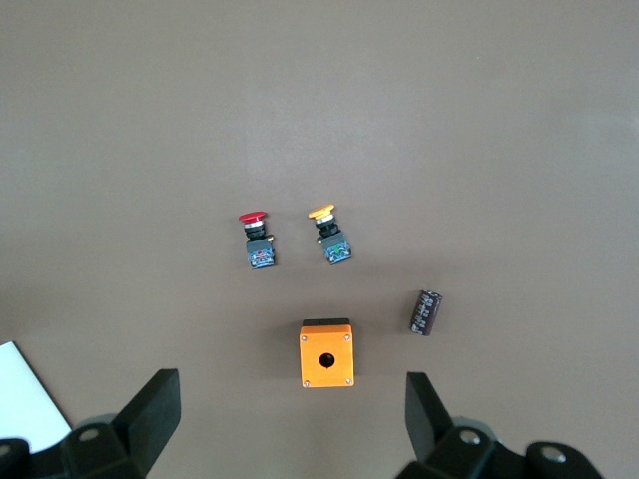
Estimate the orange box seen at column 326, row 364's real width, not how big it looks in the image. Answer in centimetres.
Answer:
7.1 cm
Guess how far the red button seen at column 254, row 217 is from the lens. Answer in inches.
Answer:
21.3 in
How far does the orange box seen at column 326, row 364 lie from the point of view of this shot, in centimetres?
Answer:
54.0 cm
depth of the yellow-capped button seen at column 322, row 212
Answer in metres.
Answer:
0.537 m
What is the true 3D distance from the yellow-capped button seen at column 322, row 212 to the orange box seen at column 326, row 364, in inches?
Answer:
8.4 in
